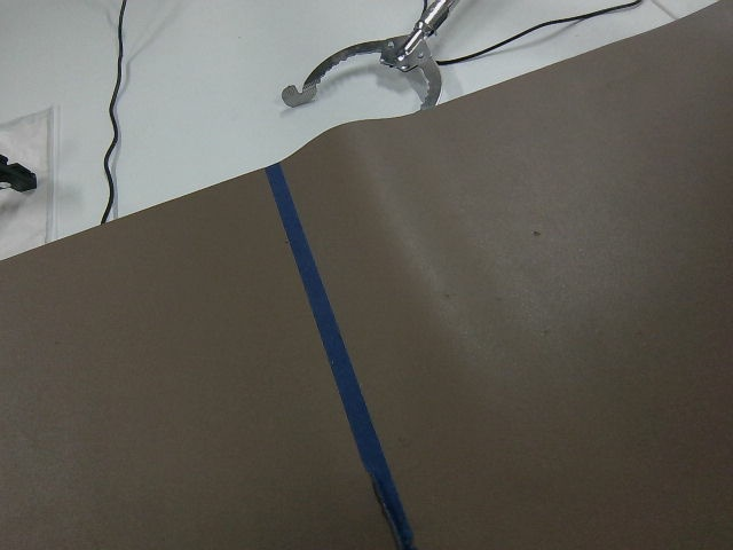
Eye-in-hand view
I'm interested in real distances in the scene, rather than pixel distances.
Q: distance between the spot at 181,23 and the spot at 639,509? No need to be exact. Spell it out.
Twenty-six inches.
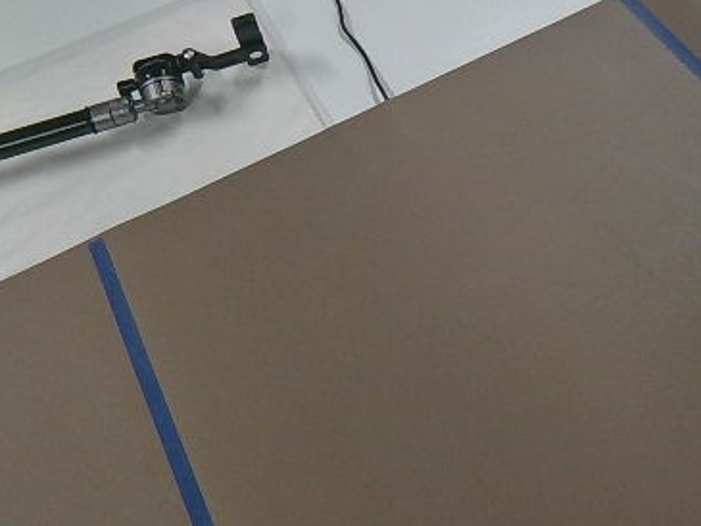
Q: distance between the spot at 548,16 and the spot at 325,33? No need to be exact. Spell it out.
Eight inches.
